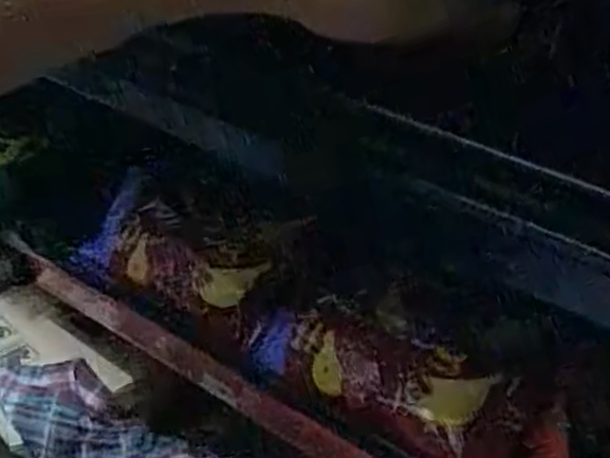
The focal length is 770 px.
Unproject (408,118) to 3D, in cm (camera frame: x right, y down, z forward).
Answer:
(7.0, -7.5, 53.5)

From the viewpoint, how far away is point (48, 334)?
0.82 m

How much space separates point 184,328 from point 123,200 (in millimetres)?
165

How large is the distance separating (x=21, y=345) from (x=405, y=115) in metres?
0.50

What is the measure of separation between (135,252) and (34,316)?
0.23 metres

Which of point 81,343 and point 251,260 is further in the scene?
point 81,343

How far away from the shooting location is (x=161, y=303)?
65.8cm

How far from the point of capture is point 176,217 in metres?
0.69

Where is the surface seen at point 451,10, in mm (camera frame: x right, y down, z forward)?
(76, -114, 411)

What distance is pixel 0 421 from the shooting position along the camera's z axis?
715mm

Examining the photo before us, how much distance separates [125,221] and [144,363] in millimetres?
152

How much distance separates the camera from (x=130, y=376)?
0.76 m

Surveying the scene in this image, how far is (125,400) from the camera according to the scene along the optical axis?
75.7 centimetres

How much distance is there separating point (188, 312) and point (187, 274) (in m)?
0.04

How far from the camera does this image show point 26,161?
0.86 meters

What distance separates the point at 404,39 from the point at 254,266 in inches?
9.94

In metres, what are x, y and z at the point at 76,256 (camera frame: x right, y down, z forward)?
(-0.222, 0.027, 0.738)

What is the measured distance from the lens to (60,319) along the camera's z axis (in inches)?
32.81

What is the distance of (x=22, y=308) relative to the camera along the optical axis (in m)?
0.85
